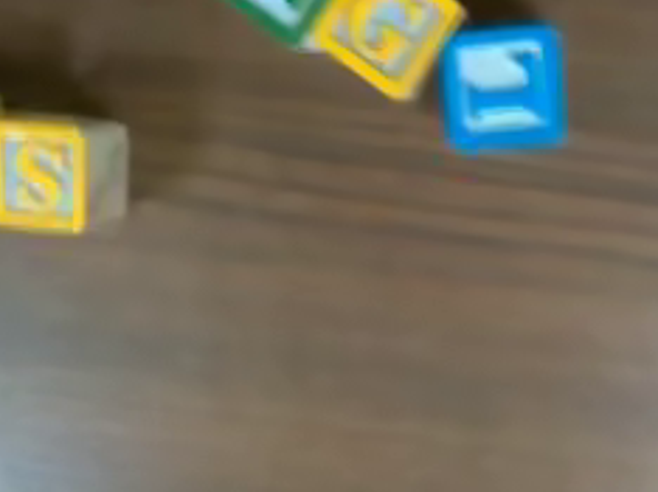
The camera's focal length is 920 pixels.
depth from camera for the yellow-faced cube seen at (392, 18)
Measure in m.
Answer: 0.243 metres.
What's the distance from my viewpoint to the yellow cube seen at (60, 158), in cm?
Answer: 26.7 centimetres.
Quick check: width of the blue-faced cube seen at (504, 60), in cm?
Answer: 3.1 centimetres.
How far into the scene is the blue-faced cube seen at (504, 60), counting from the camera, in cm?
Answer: 24.1 centimetres.
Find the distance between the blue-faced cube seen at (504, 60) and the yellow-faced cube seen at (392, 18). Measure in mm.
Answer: 32 millimetres.
